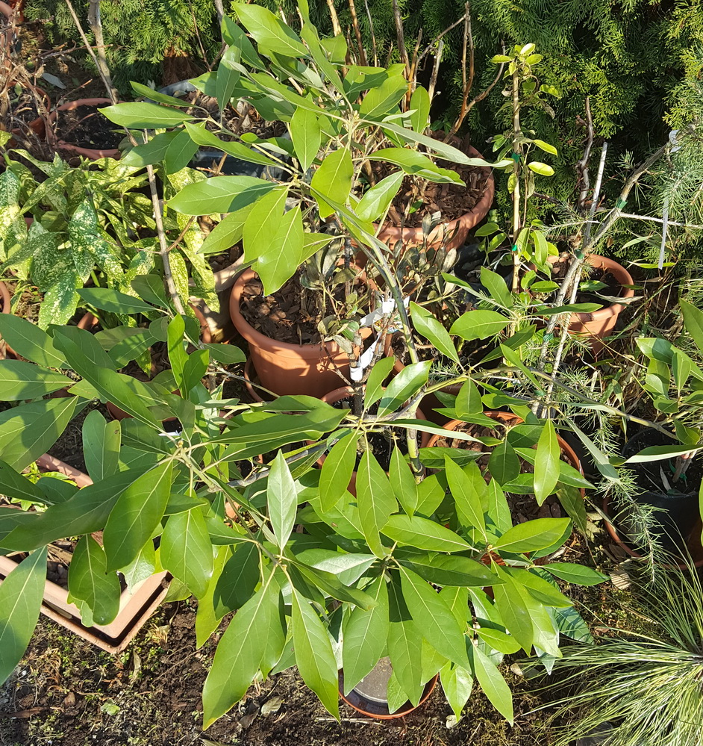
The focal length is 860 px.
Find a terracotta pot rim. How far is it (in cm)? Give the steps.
Position in the image: (269, 341)
Edges: (229, 302), (333, 356)
Apparent size = √((333 - 229)² + (356 - 302)²) = 117 px
Actual size ≈ 19.4 cm
Distance from the camera = focal length · actual size / apparent size = 860 · 19.4 / 117 = 142.6 cm
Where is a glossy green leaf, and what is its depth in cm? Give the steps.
Position in the image: (242, 651)
Edges: (204, 727), (277, 585)
Apparent size = √((277 - 204)² + (727 - 585)²) = 160 px
Actual size ≈ 14.8 cm
Distance from the camera = focal length · actual size / apparent size = 860 · 14.8 / 160 = 79.5 cm
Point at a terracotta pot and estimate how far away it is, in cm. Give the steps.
Position in the image: (289, 356)
Edges: (229, 311), (335, 386)
Apparent size = √((335 - 229)² + (386 - 311)²) = 130 px
Actual size ≈ 21.8 cm
Distance from the camera = focal length · actual size / apparent size = 860 · 21.8 / 130 = 144.2 cm
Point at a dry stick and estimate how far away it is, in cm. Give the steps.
Position in the image: (476, 99)
Edges: (445, 141), (504, 42)
Apparent size = √((504 - 445)² + (141 - 42)²) = 115 px
Actual size ≈ 20.2 cm
Distance from the camera = focal length · actual size / apparent size = 860 · 20.2 / 115 = 151.1 cm
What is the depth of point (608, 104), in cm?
149.5
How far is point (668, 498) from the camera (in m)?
1.320
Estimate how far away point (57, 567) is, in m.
1.357
